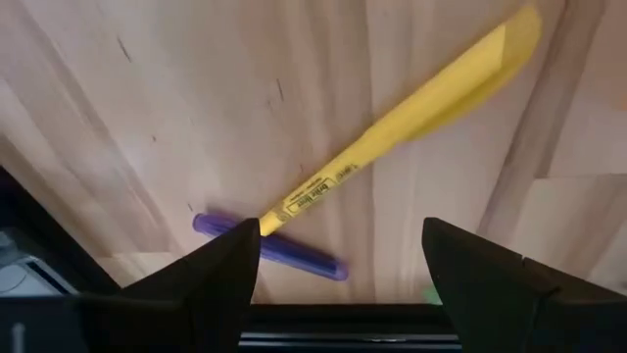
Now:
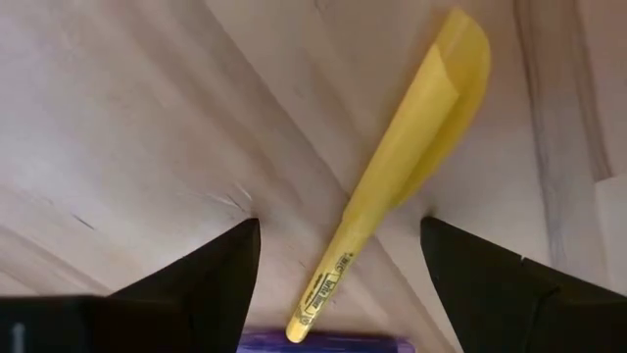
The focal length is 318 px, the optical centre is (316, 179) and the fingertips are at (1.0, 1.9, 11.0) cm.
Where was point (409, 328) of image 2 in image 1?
[353, 255]
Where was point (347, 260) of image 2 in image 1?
[349, 170]
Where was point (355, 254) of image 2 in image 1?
[358, 167]
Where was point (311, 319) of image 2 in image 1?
[289, 216]
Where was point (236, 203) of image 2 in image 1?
[280, 90]
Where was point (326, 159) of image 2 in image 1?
[373, 84]
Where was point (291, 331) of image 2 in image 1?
[263, 225]
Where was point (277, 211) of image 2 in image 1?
[310, 109]
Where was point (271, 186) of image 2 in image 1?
[319, 89]
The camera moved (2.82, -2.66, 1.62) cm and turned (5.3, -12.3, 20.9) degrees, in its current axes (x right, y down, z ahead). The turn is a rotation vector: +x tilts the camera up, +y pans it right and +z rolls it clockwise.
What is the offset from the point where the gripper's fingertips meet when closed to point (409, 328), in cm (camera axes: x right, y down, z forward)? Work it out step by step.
Same point in image 1: (353, 255)
Lens distortion: small
Without the rotation = (353, 255) rotated by (-5.3, 12.3, -20.9) degrees = (459, 259)
Parallax in y = 259 - 328 = -69 px
Pixels from centre = 259 - 179 = 80 px
Depth = (focal length * move down - pixels from centre * move ahead) / parallax = (318 * (-2.66) - 80 * 1.62) / (-69) = (-845.88 - 129.6) / (-69) = -975.48 / (-69) = 14.1 cm
Right of the camera = (x - centre x) * depth / focal length = (409 - 316) * 14.1 / 318 = 4.1 cm
Down from the camera = (y - centre y) * depth / focal length = (328 - 179) * 14.1 / 318 = 6.6 cm
From the fingertips = (right, down, depth) - fingertips = (4.1, 6.6, 14.1) - (1.0, 1.9, 11.0) = (3.1, 4.7, 3.1) cm
Between the fingers? no
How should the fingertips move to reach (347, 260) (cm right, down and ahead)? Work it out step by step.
Same point in image 1: (349, 170)
Lens distortion: small
Without the rotation = (349, 170) rotated by (-5.3, 12.3, -20.9) degrees = (419, 175)
Parallax in y = 175 - 260 = -85 px
Pixels from centre = 175 - 179 = -4 px
Depth = (focal length * move down - pixels from centre * move ahead) / parallax = (318 * (-2.66) - (-4) * 1.62) / (-85) = (-845.88 - (-6.48)) / (-85) = -839.4 / (-85) = 9.9 cm
Right of the camera = (x - centre x) * depth / focal length = (347 - 316) * 9.9 / 318 = 1.0 cm
Down from the camera = (y - centre y) * depth / focal length = (260 - 179) * 9.9 / 318 = 2.5 cm
From the fingertips = (right, down, depth) - fingertips = (1.0, 2.5, 9.9) - (1.0, 1.9, 11.0) = (0.0, 0.6, -1.1) cm
Between the fingers? yes
